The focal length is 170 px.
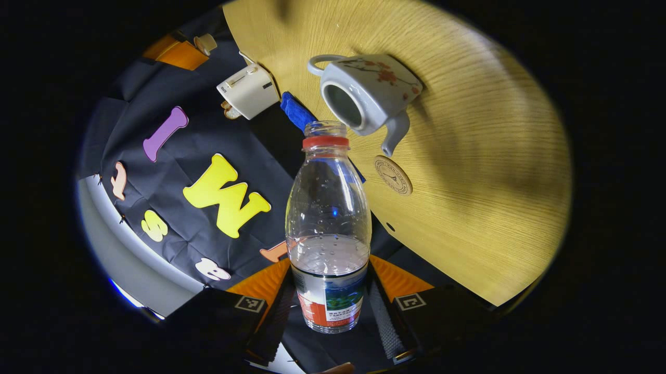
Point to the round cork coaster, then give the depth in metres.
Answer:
(393, 175), 0.373 metres

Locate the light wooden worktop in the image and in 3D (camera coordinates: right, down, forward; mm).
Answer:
[468,155], at (171, -48, 150)

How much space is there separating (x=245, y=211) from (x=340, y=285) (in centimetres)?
61.7

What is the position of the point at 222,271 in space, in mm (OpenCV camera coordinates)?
(-615, 525, 658)

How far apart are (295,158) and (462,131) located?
1.721 ft

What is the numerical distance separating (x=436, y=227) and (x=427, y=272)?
1.605 feet

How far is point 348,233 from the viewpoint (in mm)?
92

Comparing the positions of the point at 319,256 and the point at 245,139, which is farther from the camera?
the point at 245,139

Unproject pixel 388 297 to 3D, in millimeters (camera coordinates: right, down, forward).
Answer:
(31, 69, 69)

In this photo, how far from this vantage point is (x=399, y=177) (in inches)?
13.83

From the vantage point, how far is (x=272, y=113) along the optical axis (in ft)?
1.727

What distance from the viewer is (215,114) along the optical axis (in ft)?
1.501

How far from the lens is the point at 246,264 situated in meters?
0.676

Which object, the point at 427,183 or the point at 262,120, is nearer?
the point at 427,183

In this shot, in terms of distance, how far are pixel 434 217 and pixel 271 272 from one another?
0.372m

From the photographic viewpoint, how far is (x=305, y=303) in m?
0.096

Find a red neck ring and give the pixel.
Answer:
(326, 142)

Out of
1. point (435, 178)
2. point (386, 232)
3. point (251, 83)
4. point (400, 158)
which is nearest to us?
point (435, 178)

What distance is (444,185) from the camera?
23.1 cm

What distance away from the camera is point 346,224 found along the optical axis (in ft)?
0.302
